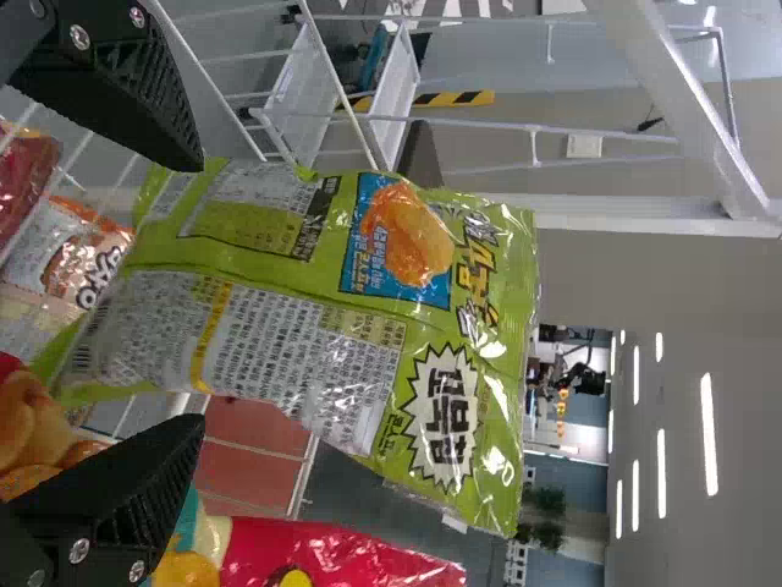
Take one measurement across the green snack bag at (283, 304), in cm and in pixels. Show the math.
Real size ~ 19.2 cm
Edge pixels: (124, 258), (524, 375)
Size in pixels = sqrt((524 - 124)**2 + (375 - 258)**2) = 417 px
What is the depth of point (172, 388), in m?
0.190
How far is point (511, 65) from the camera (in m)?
2.028
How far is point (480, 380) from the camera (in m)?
0.202
